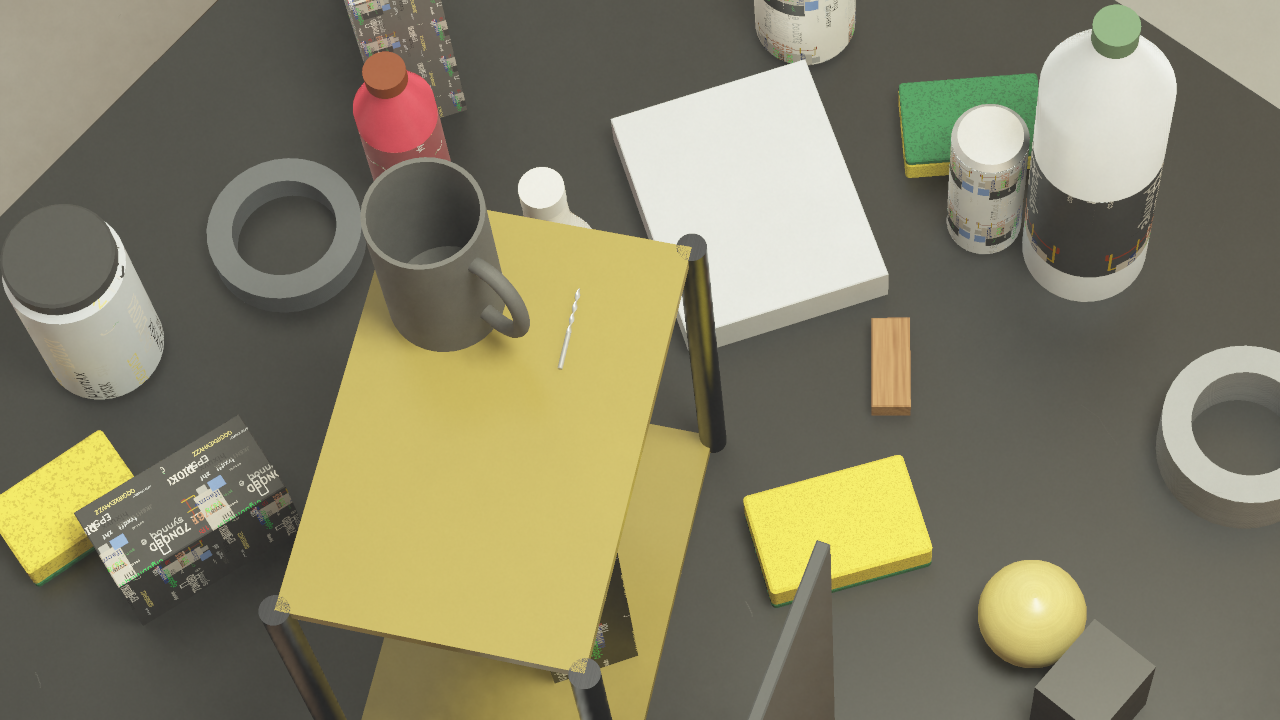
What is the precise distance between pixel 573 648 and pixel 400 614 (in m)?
0.104

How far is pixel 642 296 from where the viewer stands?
6.189 feet

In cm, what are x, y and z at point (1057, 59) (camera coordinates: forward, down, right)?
(199.9, -19.3, 26.8)

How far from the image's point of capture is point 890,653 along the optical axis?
2.105 metres

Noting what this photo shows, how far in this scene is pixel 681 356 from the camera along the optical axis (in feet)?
7.235

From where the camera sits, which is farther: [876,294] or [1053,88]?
[876,294]

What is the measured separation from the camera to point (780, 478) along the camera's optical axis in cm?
216.2

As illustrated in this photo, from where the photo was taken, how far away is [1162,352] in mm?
2183

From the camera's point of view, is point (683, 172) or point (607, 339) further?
point (683, 172)

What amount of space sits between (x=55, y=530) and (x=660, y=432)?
424mm

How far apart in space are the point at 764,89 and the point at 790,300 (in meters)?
0.170

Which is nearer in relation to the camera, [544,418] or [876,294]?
[544,418]

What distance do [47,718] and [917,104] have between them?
29.56 inches

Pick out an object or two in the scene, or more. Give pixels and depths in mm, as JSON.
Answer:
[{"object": "ball", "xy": [1031, 613], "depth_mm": 2037}]

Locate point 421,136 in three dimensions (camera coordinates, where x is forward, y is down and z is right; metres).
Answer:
(2.170, -0.156, -0.152)

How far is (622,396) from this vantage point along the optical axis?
6.103 feet

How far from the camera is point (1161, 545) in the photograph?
2124mm

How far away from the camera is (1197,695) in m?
2.080
